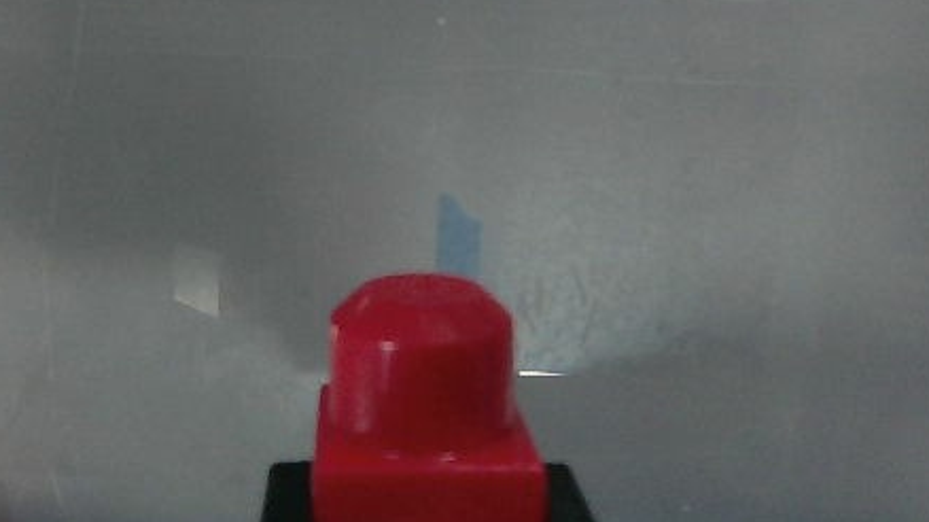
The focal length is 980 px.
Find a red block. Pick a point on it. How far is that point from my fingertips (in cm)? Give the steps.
Where the fingertips would meet: at (428, 514), depth ~ 16.0 cm
Red block: at (429, 474), depth ~ 14.1 cm
Forward = object depth - fingertip depth = 14.1 - 16.0 = -1.9 cm
Right of the fingertips ~ -0.1 cm
Down from the fingertips ~ -1.3 cm
Total distance = sqrt(forward**2 + right**2 + down**2) = sqrt((-1.9)**2 + (-0.1)**2 + (-1.3)**2) = 2.3 cm
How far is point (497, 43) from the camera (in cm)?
22.0
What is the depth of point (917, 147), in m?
0.227
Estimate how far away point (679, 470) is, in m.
0.231
